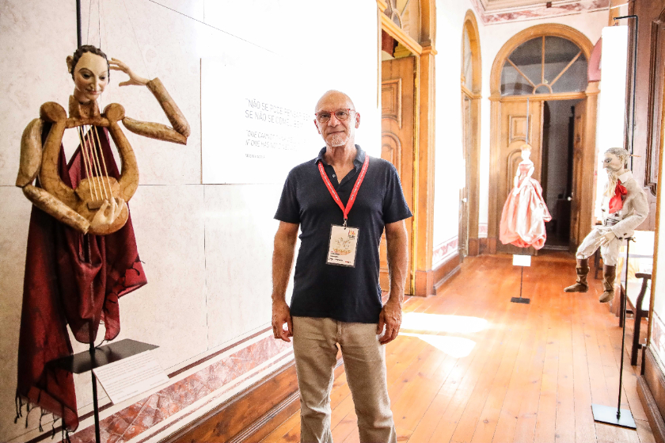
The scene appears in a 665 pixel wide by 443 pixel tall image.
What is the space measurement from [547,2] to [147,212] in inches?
304

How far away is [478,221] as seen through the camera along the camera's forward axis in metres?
8.00

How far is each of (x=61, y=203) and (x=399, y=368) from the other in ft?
8.77

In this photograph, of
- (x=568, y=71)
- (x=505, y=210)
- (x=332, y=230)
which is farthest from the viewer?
(x=568, y=71)

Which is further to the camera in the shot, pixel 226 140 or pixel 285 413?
pixel 285 413

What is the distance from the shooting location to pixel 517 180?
5.54 m

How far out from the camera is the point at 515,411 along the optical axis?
2604 mm

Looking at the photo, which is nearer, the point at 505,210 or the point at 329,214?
the point at 329,214

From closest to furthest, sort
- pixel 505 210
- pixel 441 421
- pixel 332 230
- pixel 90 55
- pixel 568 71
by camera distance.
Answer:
pixel 90 55, pixel 332 230, pixel 441 421, pixel 505 210, pixel 568 71

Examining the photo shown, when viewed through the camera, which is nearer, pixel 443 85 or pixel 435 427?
pixel 435 427

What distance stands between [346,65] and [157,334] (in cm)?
225

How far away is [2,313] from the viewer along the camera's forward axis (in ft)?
4.25

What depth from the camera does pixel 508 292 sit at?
536 centimetres

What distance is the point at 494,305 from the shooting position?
4.85 metres

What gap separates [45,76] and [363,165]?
1.08 meters

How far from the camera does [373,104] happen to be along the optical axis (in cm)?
362

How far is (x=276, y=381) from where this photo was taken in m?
2.51

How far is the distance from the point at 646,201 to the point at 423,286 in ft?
10.2

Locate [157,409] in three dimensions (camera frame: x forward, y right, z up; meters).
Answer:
(1.80, -0.71, -0.76)

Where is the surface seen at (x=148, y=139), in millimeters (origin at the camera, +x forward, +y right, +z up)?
(1730, -715, 320)

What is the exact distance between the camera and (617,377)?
304 cm

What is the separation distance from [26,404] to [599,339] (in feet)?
13.3

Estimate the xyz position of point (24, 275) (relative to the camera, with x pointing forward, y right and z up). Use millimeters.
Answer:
(1269, -878, -153)
